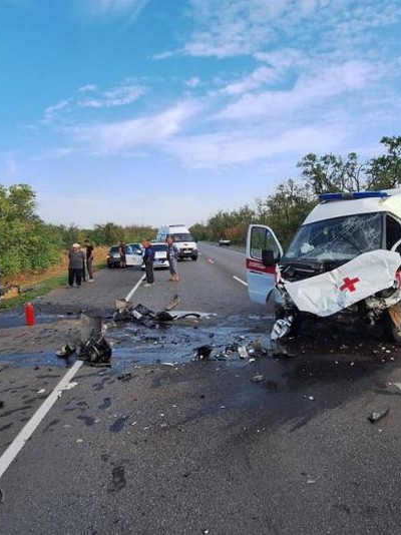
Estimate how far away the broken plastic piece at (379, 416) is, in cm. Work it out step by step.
Endpoints: (368, 420), (389, 409)
Real span: about 24.3 cm
Apparent span = sqrt((389 - 368)^2 + (420 - 409)^2) = 24 px
Focal length: about 430 px
Depth = focal length * real span / apparent span = 430 * 24.3 / 24 = 435.4 cm
